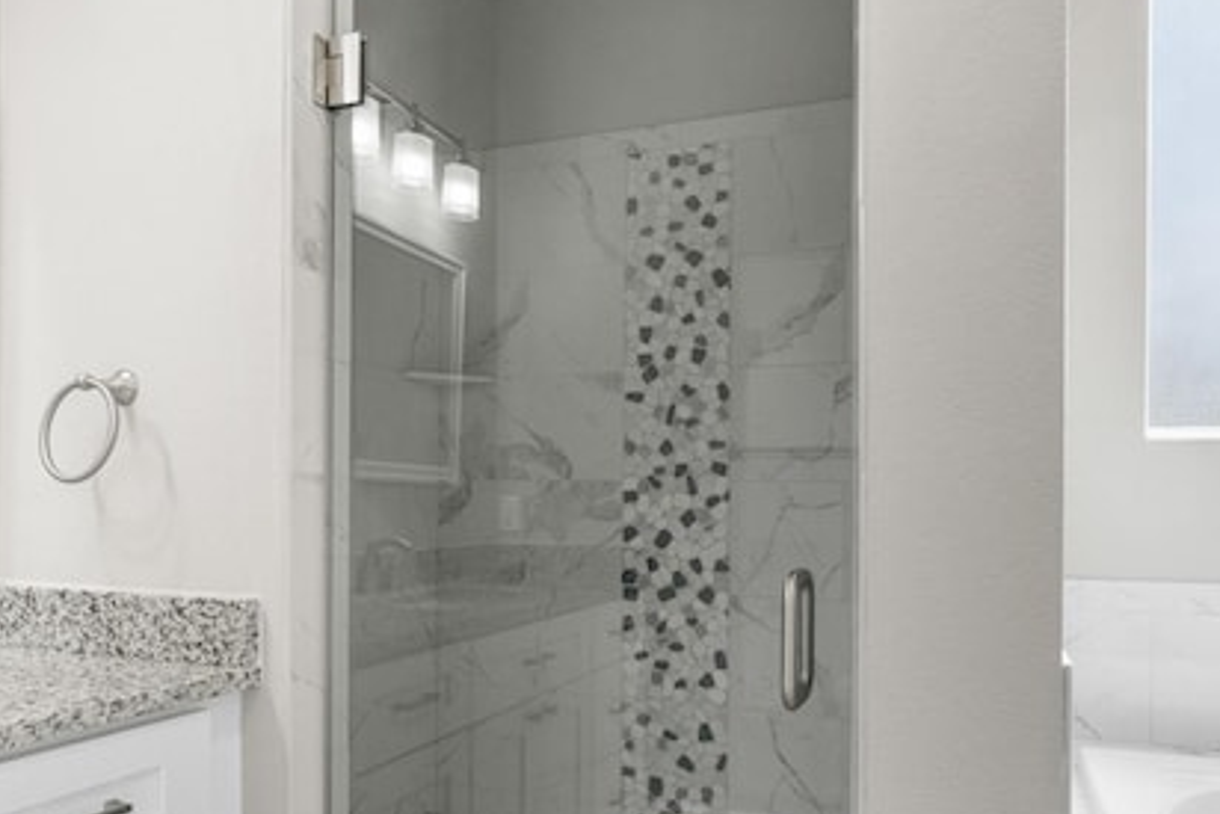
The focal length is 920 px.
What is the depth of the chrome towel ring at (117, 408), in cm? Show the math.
Edge pixels: (116, 370), (68, 486)
Physical span ~ 20.3 cm
Span in the image = sqrt((116 - 68)**2 + (486 - 370)**2) = 126 px
Distance = focal length * physical span / span in the image = 920 * 20.3 / 126 = 148.2 cm
